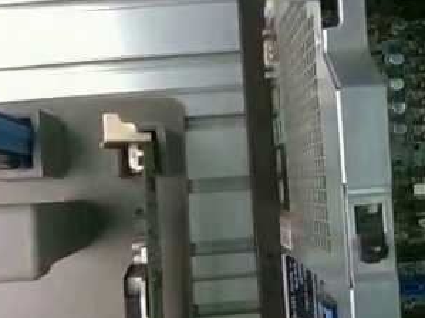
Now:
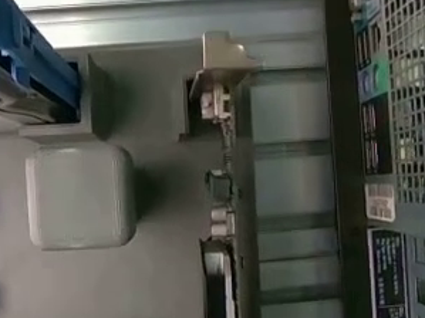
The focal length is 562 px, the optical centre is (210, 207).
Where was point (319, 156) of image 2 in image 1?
[243, 191]
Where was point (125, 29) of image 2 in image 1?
[79, 83]
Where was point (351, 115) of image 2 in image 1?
[267, 157]
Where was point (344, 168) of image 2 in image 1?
[261, 202]
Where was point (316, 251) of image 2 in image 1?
[241, 272]
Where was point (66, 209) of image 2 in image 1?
out of view
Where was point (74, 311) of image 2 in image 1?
out of view
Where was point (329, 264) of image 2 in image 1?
[252, 283]
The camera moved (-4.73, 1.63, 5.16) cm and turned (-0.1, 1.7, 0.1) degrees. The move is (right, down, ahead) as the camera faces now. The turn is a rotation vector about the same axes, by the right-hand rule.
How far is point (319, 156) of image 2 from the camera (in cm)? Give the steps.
Same point in image 1: (243, 191)
Lens distortion: small
With the camera's turn undone = (243, 191) rotated by (0.1, -1.7, -0.1) degrees = (226, 190)
Shift in x = 226 − 319 = -93 px
Pixels from centre = 226 − 210 = 16 px
Depth = (focal length × move right − pixels from centre × move ahead) / shift = (562 × (-4.73) − 16 × 5.16) / (-93) = (-2658.26 − 82.56) / (-93) = -2740.82 / (-93) = 29.5 cm
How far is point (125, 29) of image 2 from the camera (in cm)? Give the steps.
Same point in image 1: (79, 83)
Lens distortion: small
With the camera's turn undone = (79, 83) rotated by (0.1, -1.7, -0.1) degrees = (61, 81)
Shift in x = 61 − 125 = -64 px
Pixels from centre = 61 − 210 = -149 px
Depth = (focal length × move right − pixels from centre × move ahead) / shift = (562 × (-4.73) − (-149) × 5.16) / (-64) = (-2658.26 − (-768.84)) / (-64) = -1889.42 / (-64) = 29.5 cm
